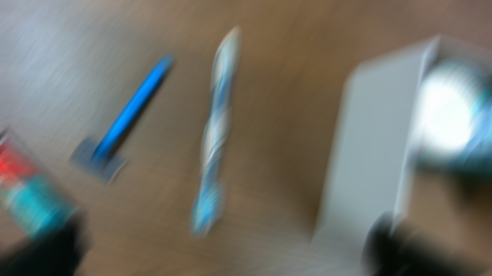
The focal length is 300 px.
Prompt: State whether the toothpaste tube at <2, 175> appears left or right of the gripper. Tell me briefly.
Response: That's left.

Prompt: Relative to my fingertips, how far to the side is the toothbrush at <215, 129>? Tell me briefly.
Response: Something like 0.4 inches left.

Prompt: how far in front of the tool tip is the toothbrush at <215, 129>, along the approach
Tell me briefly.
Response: 7.4 inches.

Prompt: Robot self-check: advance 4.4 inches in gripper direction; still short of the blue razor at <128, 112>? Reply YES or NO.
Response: YES.

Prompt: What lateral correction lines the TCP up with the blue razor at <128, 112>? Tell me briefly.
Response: Should be 3.4 inches left.

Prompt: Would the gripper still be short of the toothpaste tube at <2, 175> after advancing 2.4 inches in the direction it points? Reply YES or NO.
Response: YES.

